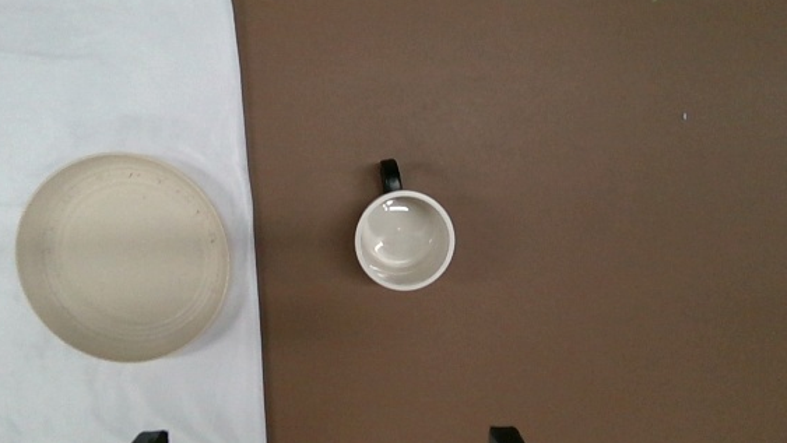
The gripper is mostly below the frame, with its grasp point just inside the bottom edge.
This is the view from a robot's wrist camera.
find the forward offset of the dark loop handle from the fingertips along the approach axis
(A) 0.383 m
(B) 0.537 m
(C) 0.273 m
(A) 0.383 m
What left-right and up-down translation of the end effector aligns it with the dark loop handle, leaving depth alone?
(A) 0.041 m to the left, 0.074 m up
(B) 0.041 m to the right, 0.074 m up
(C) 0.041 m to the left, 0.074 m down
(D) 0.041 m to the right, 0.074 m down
(B) 0.041 m to the right, 0.074 m up
